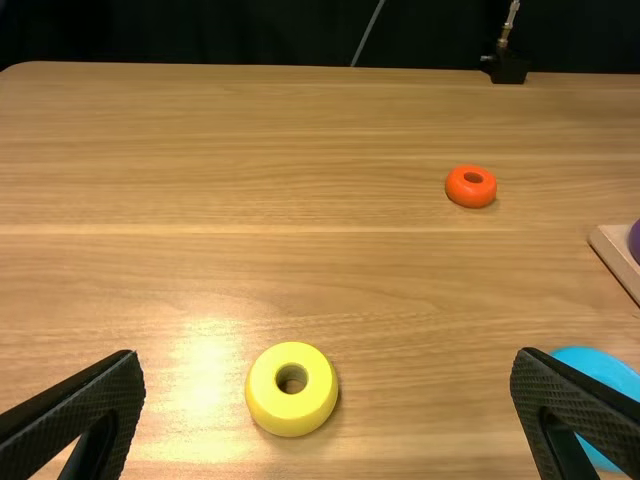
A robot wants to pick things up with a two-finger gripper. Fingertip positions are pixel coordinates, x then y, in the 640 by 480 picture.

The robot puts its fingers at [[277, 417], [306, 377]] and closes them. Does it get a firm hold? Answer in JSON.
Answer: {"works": false, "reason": "too_narrow"}

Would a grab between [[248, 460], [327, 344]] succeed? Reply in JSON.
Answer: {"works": true}

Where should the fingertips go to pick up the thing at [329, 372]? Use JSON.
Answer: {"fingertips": [[226, 401], [356, 390]]}

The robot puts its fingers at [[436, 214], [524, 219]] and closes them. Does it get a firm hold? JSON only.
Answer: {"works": false, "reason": "misses"}

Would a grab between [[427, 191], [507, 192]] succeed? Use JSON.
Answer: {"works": true}

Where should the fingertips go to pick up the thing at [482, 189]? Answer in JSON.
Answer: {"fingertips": [[433, 181], [506, 203]]}

